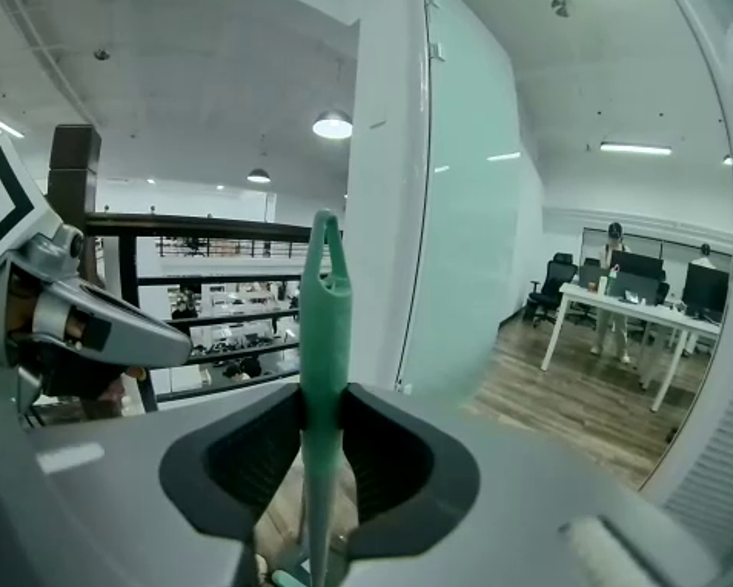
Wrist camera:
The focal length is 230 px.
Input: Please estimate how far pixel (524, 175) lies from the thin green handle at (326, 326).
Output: The Euclidean distance from pixel (524, 175) to the thin green handle at (326, 326) measures 4.46 m.
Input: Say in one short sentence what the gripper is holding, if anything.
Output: The gripper is holding a slim green object with a loop-shaped opening at its top end.
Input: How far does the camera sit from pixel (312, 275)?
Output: Pixel (312, 275) appears at a camera distance of 0.09 m.
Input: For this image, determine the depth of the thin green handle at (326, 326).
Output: The distance from the camera to the thin green handle at (326, 326) is 0.09 m.
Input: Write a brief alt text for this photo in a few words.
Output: Robot gripper in an office overlooking a lower floor
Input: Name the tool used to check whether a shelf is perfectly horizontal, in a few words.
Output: A spirit level
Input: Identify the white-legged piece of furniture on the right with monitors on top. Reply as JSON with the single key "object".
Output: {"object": "desk"}
